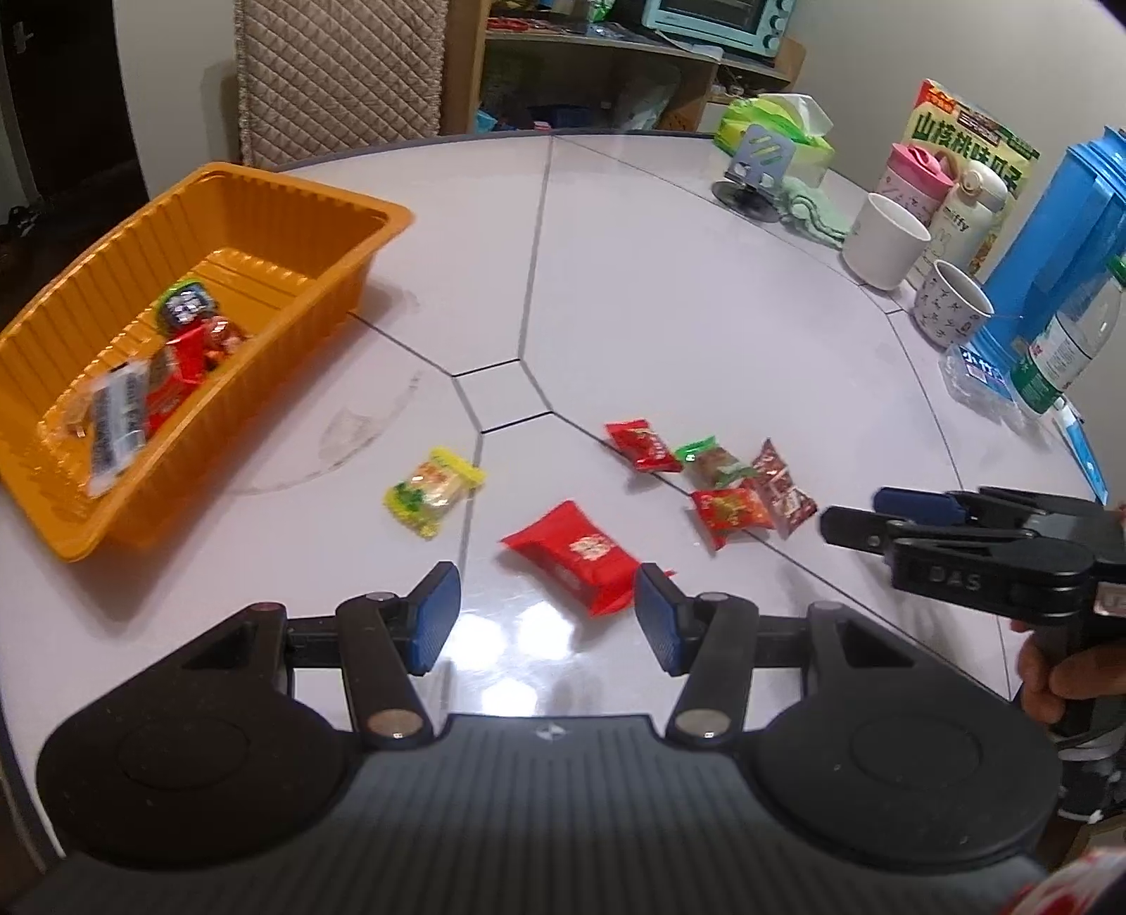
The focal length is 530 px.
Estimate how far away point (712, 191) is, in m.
0.533
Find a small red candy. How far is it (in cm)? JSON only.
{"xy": [725, 509], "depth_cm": 26.7}
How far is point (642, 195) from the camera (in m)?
0.493
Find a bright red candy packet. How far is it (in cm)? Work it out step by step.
Pixel: (564, 545)
Endpoints: (559, 581), (599, 531)
Size in the image = √((599 − 559)² + (581 − 531)²) = 64 px
Real size ≈ 3.0 cm
Distance from the camera = focal length × real size ÷ size in the image = 530 × 3.0 ÷ 64 = 24.8 cm
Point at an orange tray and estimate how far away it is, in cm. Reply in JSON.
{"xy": [283, 249], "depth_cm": 33.4}
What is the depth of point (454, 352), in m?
0.323
